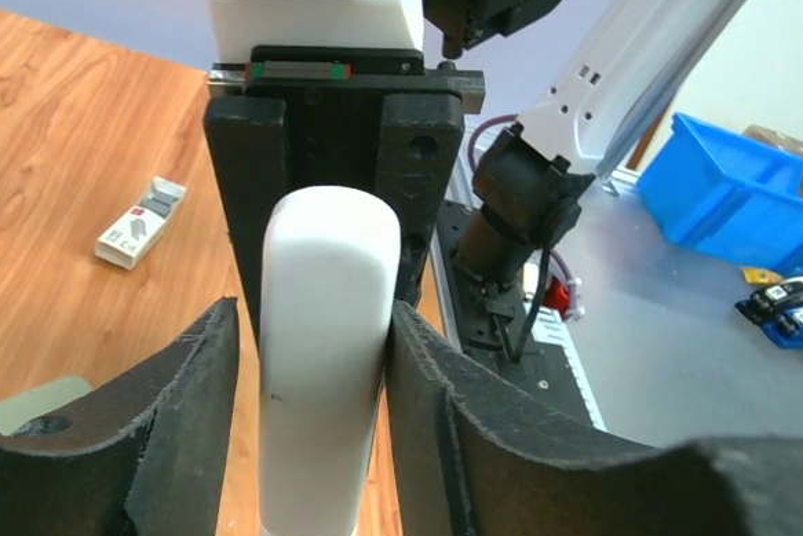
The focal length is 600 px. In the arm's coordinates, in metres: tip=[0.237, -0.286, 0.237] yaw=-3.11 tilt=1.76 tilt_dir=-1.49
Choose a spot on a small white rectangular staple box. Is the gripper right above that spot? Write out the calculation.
Small white rectangular staple box: at (131, 236)
Spot straight below the gripper: (309, 312)
Gap right in the picture: about -0.085 m
Gap up in the picture: about 0.243 m
Picture right, in the arm's axes = (cos(yaw), sin(yaw)) = (cos(-3.11), sin(-3.11)) = (-1.000, -0.032)
Picture up, in the arm's axes = (-sin(yaw), cos(yaw)) = (0.032, -1.000)
Move = gap right * picture right + gap up * picture up = -0.085 * (-1.000, -0.032) + 0.243 * (0.032, -1.000) = (0.093, -0.240) m
Target = tip + move = (0.237, -0.286) + (0.093, -0.240) = (0.330, -0.526) m
Distance to move = sqrt(0.093^2 + (-0.240)^2) = 0.257 m
Lined up (within 0.02 m)? 0.257 >= 0.02, so no
